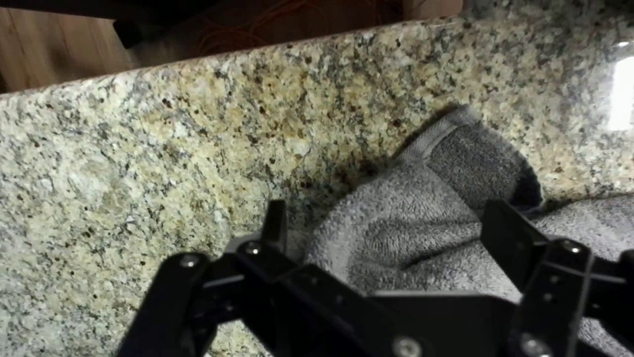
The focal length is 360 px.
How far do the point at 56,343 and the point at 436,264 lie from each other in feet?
1.445

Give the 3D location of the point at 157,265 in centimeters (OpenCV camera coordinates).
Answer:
(-16.0, 8.5, 36.0)

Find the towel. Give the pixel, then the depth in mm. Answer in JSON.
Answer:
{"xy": [411, 213], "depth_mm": 231}

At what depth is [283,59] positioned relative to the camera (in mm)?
283

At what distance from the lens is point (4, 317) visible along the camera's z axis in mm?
405

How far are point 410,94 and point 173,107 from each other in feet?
0.638

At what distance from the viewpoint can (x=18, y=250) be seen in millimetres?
373

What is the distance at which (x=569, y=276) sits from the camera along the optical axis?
95mm

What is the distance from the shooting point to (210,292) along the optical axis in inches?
4.28

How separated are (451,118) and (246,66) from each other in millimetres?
164

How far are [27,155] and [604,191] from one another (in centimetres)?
50.0

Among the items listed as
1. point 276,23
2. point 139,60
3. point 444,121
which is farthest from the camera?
point 139,60

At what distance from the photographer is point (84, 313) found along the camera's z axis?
0.390 m

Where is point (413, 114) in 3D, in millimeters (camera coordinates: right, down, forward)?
(75, -51, 286)

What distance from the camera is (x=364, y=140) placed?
0.297 metres

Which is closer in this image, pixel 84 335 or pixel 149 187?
pixel 149 187

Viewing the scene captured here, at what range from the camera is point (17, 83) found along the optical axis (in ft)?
4.069

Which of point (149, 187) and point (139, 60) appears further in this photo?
point (139, 60)
